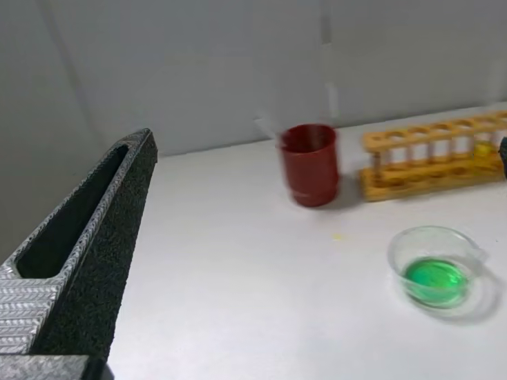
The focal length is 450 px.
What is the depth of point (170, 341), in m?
0.447
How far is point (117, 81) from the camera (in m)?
0.718
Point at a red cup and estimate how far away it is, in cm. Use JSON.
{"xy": [311, 154], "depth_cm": 55.6}
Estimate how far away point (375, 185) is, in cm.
59.2
